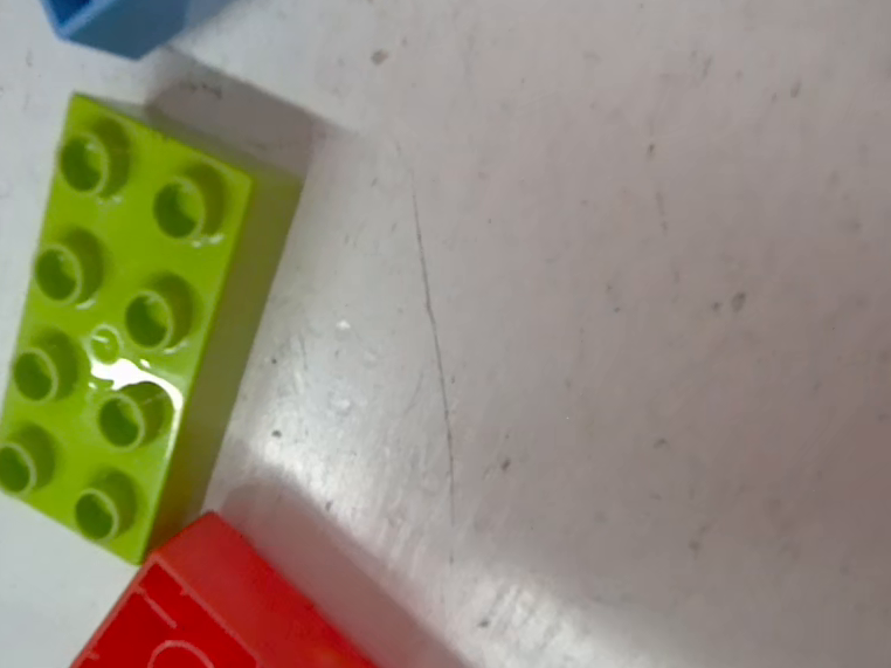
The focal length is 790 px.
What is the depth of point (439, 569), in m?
0.14
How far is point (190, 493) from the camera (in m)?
0.14
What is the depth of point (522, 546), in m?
0.13
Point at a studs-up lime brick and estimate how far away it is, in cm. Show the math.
Location: (167, 222)
Opposite edges: (66, 524), (188, 139)
Size in pixels = √((188 - 66)² + (524 - 139)²) = 404 px
Physical size ≈ 6.0 cm
Distance = focal length × physical size / size in pixels = 790 × 6.0 / 404 = 11.7 cm
